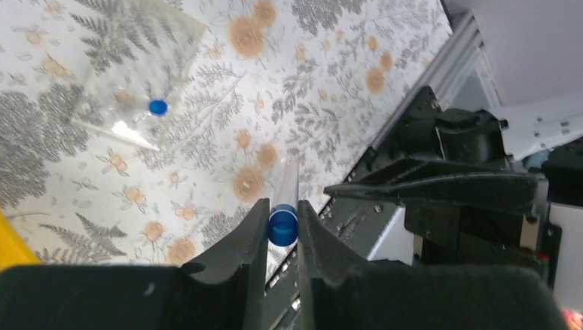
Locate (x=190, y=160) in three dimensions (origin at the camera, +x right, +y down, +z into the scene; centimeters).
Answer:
(-10.9, -0.4, 34.9)

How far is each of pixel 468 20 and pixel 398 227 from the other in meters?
0.435

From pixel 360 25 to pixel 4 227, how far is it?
474 mm

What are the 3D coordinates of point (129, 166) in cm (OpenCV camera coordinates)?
(-15.9, 0.1, 31.5)

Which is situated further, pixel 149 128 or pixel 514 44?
pixel 514 44

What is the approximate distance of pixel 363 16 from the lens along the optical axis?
1.568 ft

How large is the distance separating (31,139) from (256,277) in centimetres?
29.0

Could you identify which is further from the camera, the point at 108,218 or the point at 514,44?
the point at 514,44

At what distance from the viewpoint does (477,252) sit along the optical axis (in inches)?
8.21

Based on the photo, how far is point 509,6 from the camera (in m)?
0.588

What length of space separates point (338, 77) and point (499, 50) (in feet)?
1.405

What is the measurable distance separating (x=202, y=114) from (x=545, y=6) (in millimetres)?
614

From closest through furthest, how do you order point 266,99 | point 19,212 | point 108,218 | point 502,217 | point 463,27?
point 502,217
point 19,212
point 108,218
point 266,99
point 463,27

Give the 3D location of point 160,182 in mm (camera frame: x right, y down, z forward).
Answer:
(-135, 18, 333)

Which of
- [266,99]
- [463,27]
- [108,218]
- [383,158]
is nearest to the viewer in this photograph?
[108,218]

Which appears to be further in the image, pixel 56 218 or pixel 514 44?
pixel 514 44

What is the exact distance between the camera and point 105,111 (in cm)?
30.0

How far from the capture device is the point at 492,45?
0.664 m

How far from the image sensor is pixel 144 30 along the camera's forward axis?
1.031 ft

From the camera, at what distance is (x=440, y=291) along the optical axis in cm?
3.2

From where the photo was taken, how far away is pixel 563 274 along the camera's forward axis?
180 millimetres

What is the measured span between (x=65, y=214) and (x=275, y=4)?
322 millimetres

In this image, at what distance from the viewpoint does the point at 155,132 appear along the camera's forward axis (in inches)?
12.86
